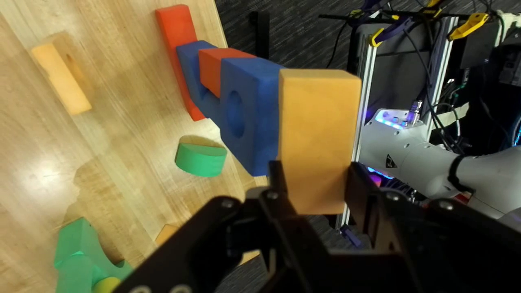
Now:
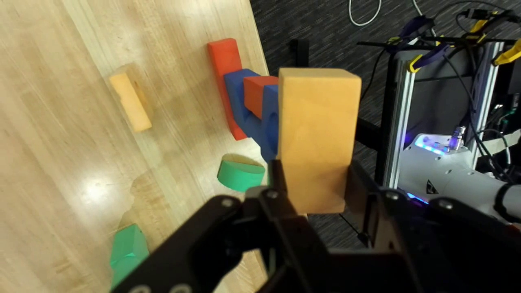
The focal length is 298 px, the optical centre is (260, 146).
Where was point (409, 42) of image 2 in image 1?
[371, 15]
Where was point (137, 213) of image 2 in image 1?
[84, 206]
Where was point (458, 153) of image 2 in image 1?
[415, 127]
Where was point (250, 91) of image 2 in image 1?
[207, 65]
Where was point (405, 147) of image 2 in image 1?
[366, 122]
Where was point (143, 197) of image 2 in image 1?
[90, 187]
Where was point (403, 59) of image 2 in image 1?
[365, 33]
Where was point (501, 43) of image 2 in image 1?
[456, 18]
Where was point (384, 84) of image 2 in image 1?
[343, 59]
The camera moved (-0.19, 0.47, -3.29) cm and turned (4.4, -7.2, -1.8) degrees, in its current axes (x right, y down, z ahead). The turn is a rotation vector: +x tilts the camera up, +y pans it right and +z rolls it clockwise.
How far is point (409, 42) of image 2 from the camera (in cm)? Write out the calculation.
Same point in image 1: (371, 15)
Lens distortion: small
With the camera's turn undone = (371, 15) rotated by (-4.4, 7.2, 1.8) degrees = (416, 39)
Shift in x = 416 − 409 = 7 px, too small to triangulate
Depth by eye ≈ 74.6 cm
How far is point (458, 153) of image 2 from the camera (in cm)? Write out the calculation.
Same point in image 1: (415, 127)
Lens distortion: small
With the camera's turn undone = (415, 127) rotated by (-4.4, 7.2, 1.8) degrees = (466, 155)
Shift in x = 466 − 458 = 8 px, too small to triangulate
Depth by eye ≈ 75.4 cm
